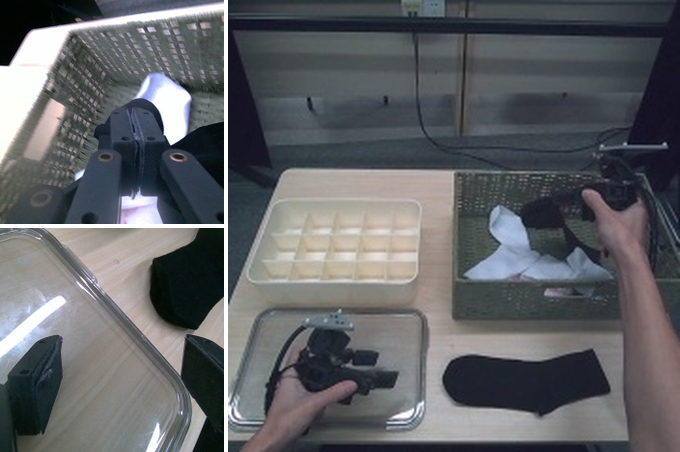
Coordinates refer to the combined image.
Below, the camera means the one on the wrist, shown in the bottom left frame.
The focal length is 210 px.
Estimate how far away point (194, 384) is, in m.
0.091
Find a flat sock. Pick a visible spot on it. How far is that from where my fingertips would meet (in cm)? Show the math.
Where the fingertips would meet: at (120, 349), depth ≈ 11.4 cm
Flat sock: at (196, 278), depth ≈ 24.3 cm
Ahead = object depth - fingertip depth = 24.3 - 11.4 = 12.9 cm
Right of the fingertips ≈ 9.9 cm
Down from the fingertips ≈ -7.4 cm
Straight-line distance = √(ahead² + right² + down²) = √(12.9² + 9.9² + (-7.4)²) = 17.9 cm
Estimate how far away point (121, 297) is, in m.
0.183
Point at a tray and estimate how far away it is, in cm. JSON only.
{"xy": [130, 336], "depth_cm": 16.9}
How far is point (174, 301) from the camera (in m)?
0.200
